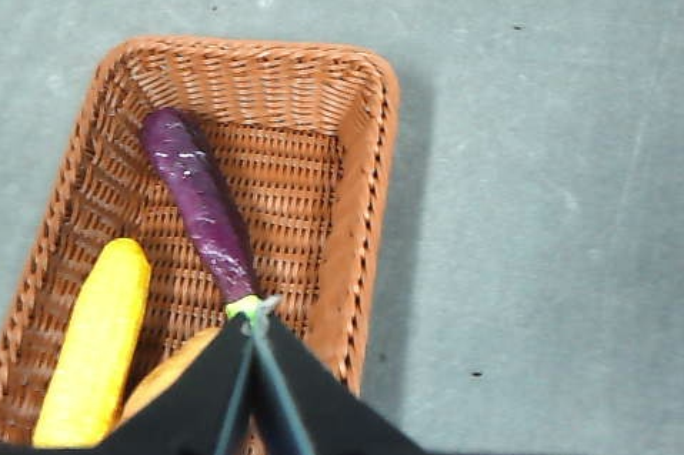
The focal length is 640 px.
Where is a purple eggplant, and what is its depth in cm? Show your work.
Location: (176, 146)
Endpoints: (181, 215), (228, 190)
Size in pixels = sqrt((228 - 181)**2 + (215 - 190)**2) = 53 px
True size ~ 3.1 cm
Distance = focal length * true size / size in pixels = 640 * 3.1 / 53 = 37.4 cm
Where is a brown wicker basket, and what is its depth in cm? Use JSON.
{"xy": [297, 117], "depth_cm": 42.9}
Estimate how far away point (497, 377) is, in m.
0.365
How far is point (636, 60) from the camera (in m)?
0.429
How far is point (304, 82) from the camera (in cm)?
40.7
